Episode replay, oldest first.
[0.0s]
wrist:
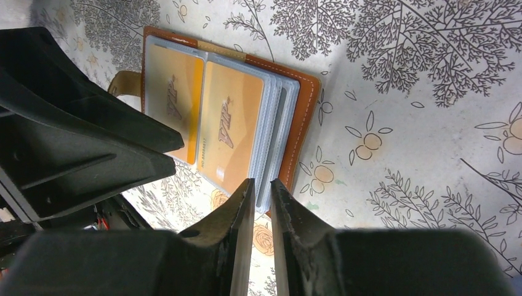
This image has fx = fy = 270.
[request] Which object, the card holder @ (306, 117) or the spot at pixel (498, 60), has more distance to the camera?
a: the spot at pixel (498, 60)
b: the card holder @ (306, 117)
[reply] b
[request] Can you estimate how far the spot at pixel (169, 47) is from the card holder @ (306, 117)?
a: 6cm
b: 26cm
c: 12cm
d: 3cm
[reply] c
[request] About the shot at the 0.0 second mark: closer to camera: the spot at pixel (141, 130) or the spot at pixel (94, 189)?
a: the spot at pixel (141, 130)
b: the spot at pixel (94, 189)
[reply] b
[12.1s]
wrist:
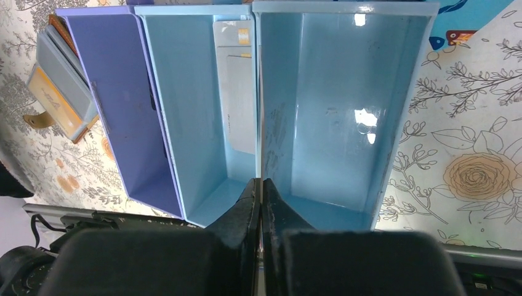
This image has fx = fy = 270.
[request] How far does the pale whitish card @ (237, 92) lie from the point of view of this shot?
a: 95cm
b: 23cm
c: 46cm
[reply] b
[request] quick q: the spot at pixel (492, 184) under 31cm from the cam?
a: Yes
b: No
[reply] a
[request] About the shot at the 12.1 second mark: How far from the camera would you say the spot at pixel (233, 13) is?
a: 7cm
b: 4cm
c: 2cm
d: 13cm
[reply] d
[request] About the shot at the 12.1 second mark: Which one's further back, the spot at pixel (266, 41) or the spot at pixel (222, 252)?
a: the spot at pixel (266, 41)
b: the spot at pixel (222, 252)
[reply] a
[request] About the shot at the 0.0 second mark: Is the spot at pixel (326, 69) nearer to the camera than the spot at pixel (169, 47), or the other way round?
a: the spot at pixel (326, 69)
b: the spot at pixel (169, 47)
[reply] a
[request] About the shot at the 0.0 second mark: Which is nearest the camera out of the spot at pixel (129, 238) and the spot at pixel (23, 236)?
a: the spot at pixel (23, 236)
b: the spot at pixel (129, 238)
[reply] b
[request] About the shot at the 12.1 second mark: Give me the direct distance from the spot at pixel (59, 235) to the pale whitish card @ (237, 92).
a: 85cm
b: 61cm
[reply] b
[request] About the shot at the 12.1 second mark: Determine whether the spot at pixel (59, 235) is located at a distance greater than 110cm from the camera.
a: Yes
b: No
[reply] b
